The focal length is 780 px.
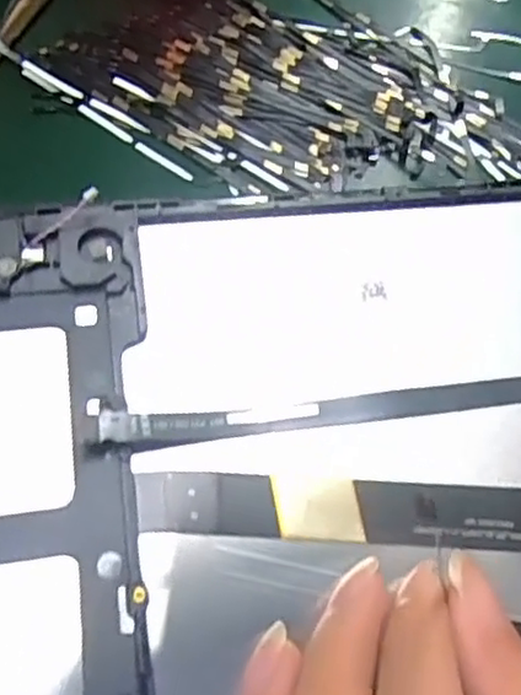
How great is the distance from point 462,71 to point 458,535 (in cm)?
26.9

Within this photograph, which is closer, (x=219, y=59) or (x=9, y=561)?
(x=9, y=561)

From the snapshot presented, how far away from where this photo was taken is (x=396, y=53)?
1.229 ft

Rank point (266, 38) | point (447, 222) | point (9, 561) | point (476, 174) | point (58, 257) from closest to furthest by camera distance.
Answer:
point (9, 561)
point (58, 257)
point (447, 222)
point (476, 174)
point (266, 38)

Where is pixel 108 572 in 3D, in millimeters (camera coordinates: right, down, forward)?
(-30, 44, 157)

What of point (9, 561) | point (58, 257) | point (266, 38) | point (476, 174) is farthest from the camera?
point (266, 38)

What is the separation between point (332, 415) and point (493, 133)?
22.2 cm

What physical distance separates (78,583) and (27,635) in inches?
0.49

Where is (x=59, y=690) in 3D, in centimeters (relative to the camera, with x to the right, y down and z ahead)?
(-3.6, 6.2, 14.7)

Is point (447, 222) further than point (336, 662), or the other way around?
point (447, 222)

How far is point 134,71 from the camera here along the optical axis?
35.5 centimetres

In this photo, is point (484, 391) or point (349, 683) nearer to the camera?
point (349, 683)

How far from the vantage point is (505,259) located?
213 millimetres

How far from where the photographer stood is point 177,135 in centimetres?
33.7

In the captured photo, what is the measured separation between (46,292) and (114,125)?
0.179 meters

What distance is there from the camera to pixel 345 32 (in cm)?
38.2

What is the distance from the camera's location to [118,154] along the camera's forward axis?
1.101 feet

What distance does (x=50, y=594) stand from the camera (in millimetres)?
155

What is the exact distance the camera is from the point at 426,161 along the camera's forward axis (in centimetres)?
33.1

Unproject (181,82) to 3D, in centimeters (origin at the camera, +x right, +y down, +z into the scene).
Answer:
(-3.6, -12.1, 35.1)

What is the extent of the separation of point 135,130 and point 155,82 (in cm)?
2.9

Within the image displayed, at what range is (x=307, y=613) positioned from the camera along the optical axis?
16.0cm
